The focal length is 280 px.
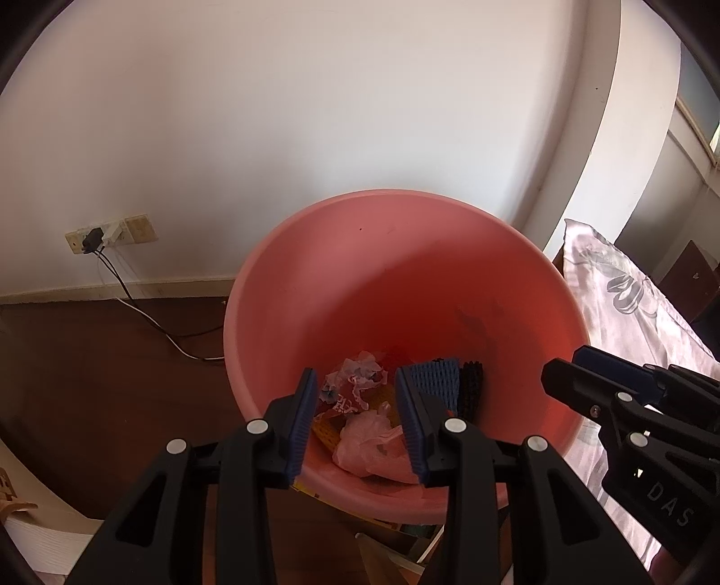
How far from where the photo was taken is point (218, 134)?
420 mm

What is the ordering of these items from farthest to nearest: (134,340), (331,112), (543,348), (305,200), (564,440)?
(134,340), (305,200), (331,112), (543,348), (564,440)

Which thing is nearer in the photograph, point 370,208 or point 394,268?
point 370,208

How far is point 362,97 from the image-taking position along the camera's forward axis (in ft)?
1.30

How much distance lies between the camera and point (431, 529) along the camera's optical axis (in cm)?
24.0

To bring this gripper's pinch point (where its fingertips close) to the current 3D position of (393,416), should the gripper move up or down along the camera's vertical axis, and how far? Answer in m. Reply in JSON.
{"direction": "down", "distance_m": 0.070}

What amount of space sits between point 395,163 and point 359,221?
1.224 feet

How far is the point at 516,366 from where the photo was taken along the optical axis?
20.6cm

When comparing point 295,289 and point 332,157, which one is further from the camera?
point 332,157

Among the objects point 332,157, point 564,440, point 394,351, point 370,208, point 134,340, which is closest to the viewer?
point 564,440

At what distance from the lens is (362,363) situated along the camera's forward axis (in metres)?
0.32

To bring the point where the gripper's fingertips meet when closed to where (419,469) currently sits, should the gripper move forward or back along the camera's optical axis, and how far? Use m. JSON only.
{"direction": "back", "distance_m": 0.059}

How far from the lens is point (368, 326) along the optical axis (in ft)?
1.04

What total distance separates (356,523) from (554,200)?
860mm

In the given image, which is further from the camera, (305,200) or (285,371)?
(305,200)

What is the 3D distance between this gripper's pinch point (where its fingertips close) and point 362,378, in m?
0.16

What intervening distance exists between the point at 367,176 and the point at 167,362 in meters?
0.73

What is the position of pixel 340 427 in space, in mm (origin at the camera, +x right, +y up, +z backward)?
(-18, -124, -263)

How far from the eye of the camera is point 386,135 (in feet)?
1.51

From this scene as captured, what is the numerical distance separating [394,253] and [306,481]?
20.4 centimetres

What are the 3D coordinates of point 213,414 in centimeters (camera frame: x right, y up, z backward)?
(-36.3, -27.2, -59.1)

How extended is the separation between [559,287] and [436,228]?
114 mm

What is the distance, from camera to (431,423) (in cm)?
8.1

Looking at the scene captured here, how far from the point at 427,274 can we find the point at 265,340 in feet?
0.55

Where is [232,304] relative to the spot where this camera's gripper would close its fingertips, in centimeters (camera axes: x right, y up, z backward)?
(-6.5, 3.5, -0.4)

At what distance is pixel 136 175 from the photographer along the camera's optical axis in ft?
1.44

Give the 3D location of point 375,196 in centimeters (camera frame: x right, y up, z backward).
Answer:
(1.4, 8.7, -20.8)
